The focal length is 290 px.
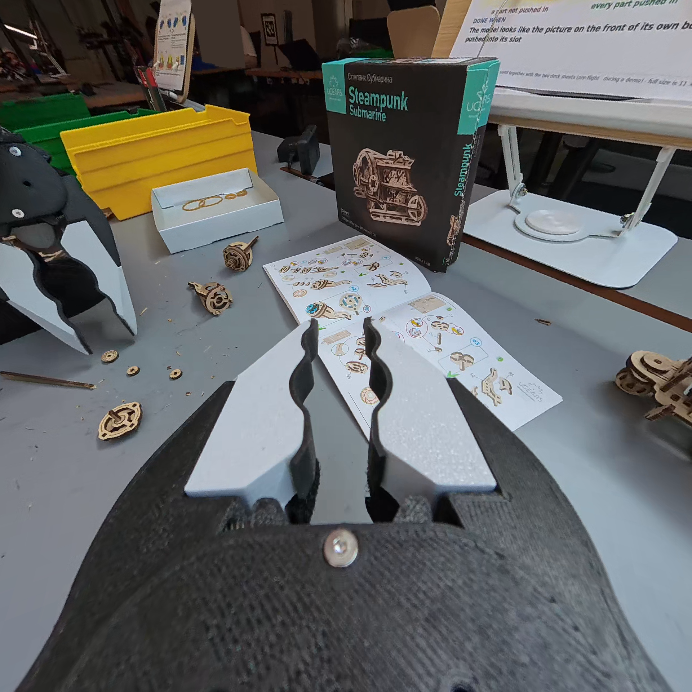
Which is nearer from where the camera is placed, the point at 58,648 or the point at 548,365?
the point at 58,648

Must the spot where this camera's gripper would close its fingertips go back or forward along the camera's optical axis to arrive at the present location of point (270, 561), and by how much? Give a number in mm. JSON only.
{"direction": "back", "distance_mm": 105}

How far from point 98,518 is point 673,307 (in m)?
0.485

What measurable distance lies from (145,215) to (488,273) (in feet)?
1.823

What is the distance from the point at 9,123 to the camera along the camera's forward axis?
106.8cm

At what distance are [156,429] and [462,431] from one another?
0.756 ft

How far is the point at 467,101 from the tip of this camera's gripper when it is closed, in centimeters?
20.2

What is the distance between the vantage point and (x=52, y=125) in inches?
26.57

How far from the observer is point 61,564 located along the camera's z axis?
166 mm

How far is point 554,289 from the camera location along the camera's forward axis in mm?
296

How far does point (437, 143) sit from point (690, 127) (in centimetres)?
16.3

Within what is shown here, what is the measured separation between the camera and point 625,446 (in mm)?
188

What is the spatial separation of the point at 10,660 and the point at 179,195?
574mm

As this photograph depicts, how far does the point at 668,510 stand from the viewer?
163 mm

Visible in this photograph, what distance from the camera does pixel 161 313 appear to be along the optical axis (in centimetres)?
31.7

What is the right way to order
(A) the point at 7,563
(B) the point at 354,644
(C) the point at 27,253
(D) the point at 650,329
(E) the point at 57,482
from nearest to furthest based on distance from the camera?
1. (B) the point at 354,644
2. (A) the point at 7,563
3. (E) the point at 57,482
4. (C) the point at 27,253
5. (D) the point at 650,329

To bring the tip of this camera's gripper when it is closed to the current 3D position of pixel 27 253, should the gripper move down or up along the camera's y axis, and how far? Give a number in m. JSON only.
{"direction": "up", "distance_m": 0.057}

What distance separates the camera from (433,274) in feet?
1.076

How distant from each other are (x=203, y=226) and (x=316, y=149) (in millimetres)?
369

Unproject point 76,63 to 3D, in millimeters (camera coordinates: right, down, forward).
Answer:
(-4164, -4365, 4494)

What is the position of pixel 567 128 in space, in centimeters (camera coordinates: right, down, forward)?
(19.2, -18.8, 25.1)

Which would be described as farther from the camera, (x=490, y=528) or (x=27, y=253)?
(x=27, y=253)

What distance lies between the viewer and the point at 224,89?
10.527 ft

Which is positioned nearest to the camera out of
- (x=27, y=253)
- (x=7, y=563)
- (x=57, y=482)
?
(x=7, y=563)

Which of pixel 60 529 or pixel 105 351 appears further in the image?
pixel 105 351

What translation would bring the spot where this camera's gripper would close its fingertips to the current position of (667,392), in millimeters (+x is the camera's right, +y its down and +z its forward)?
(200, 42, 26)

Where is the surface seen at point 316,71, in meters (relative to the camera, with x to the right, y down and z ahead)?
(-0.200, -1.891, 1.997)
